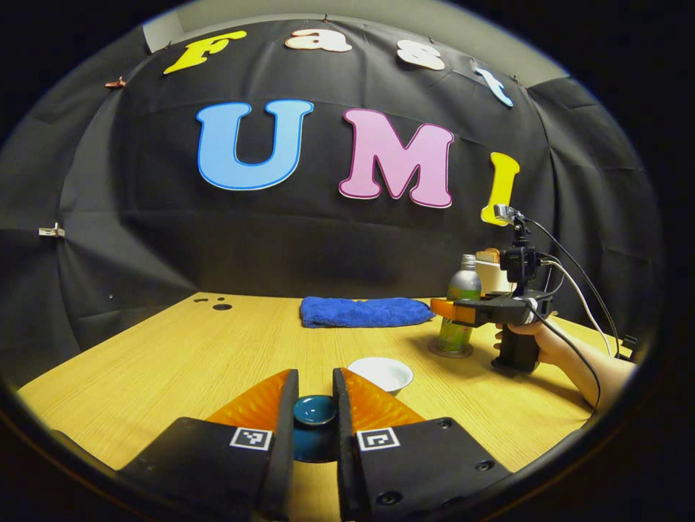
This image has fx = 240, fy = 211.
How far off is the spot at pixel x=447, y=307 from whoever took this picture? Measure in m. I'd estimate 0.335 meters.
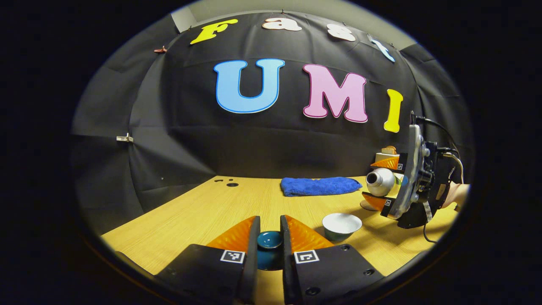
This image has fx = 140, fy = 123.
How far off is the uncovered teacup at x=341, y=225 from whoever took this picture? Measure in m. I'd estimate 0.205 meters.
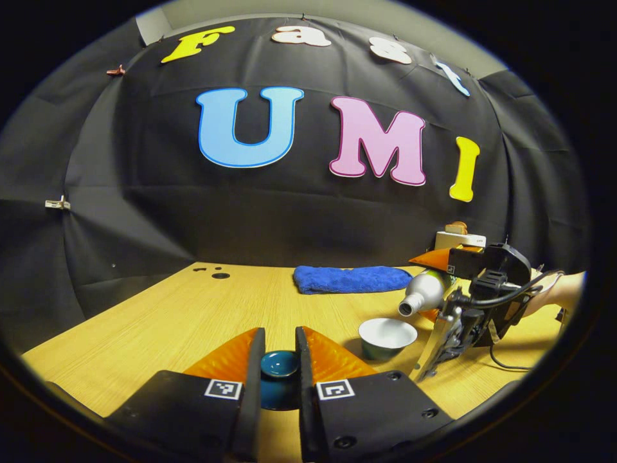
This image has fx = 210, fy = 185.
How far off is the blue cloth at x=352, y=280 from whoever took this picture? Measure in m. I'd estimate 0.519 meters.
